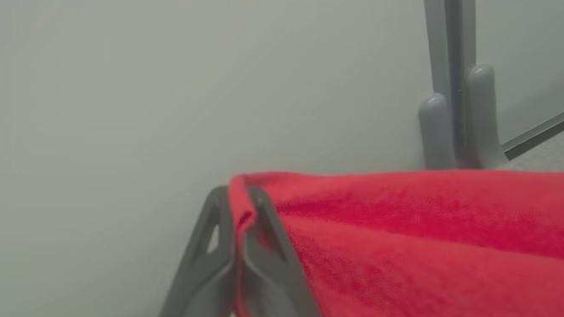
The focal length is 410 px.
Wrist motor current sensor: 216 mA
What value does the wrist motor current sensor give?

216 mA

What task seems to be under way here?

Picking up or moving a cloth

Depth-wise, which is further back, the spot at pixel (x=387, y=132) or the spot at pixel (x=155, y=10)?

spot at pixel (x=387, y=132)

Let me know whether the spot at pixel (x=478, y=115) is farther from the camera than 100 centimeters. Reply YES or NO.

NO

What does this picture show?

A close-up from a gripper's camera shows its dark jaws at a piece of red fabric, with a plain pale grey surface and grey upright parts behind.

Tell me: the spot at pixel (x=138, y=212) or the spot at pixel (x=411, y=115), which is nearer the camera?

spot at pixel (x=138, y=212)

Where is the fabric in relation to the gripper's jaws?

The fabric is between the tips of the jaws and extends to the right of them.

